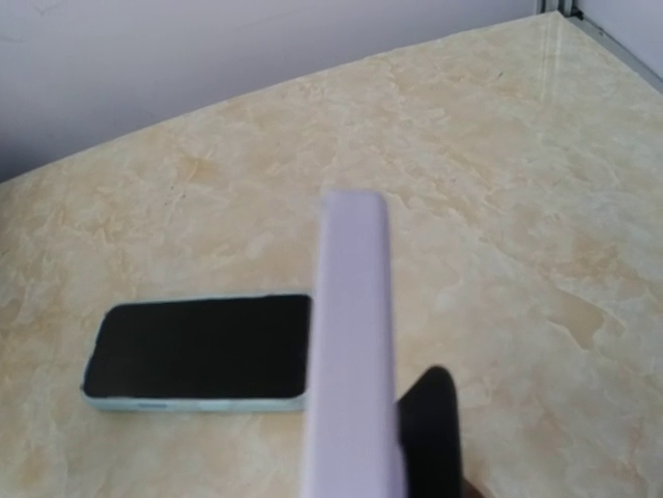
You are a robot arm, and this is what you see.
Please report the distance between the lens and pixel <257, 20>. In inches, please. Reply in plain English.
In this image, the depth of pixel <257, 20> is roughly 19.6 in.
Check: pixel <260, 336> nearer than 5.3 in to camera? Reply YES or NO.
NO
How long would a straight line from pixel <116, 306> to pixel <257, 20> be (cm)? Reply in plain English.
The straight-line distance between pixel <116, 306> and pixel <257, 20> is 31.6 cm.
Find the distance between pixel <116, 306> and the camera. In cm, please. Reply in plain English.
Along the camera's viewing axis, pixel <116, 306> is 34.2 cm out.
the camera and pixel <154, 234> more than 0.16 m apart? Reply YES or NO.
YES
